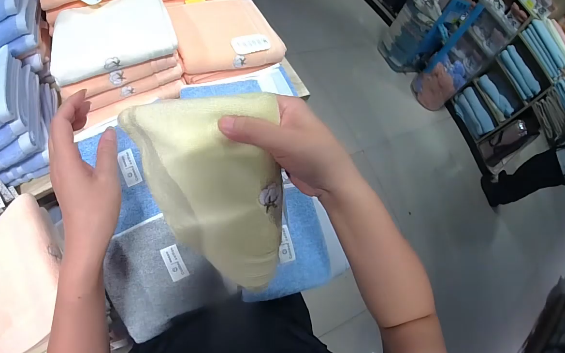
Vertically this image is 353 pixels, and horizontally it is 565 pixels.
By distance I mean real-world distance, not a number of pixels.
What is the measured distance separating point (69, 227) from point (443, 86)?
2.539 meters

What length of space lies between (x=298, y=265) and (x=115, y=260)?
10.58 inches

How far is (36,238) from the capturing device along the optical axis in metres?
0.264

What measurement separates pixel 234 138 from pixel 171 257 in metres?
0.249

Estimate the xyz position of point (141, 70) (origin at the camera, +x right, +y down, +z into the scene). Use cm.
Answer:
(-20.1, -16.6, 39.1)

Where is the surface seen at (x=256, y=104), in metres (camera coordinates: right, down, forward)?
(-0.019, -0.056, 0.224)

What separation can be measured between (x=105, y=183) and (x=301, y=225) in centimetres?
29.9

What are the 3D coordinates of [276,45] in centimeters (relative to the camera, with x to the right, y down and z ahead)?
(-0.1, -23.6, 50.1)

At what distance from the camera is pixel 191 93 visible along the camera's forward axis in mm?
449

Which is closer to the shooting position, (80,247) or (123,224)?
(80,247)

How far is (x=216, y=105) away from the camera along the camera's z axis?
9.02 inches

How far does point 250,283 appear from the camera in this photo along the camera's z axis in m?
0.269

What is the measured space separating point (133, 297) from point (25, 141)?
271 mm

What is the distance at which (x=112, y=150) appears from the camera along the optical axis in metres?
0.224

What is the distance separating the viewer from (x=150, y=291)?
0.359 metres

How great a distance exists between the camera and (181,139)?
237 millimetres

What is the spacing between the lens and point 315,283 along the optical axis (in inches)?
17.28

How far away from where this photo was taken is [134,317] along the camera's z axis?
34.0 cm

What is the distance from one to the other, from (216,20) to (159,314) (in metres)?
0.488
